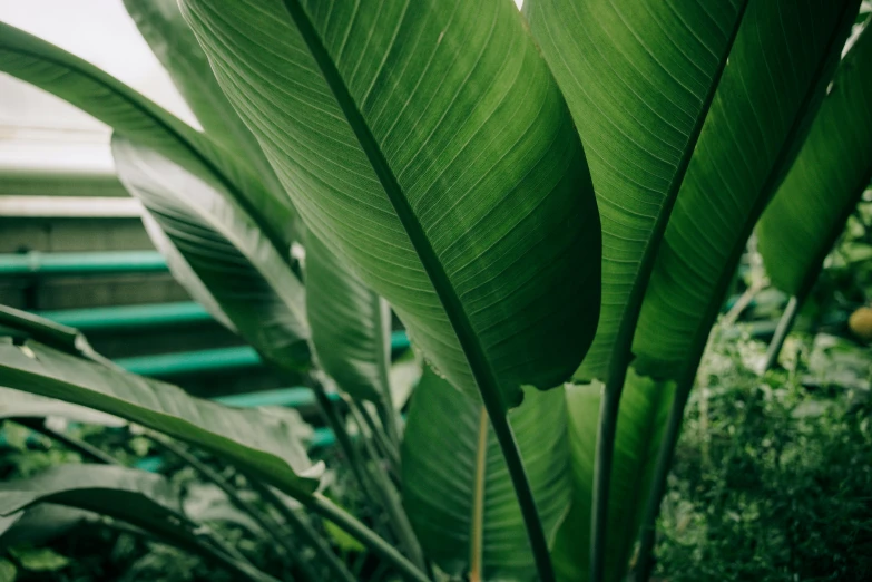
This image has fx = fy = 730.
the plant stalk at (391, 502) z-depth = 144.6 centimeters
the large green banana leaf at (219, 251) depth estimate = 128.8 centimeters
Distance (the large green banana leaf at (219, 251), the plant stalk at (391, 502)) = 59.0 centimeters
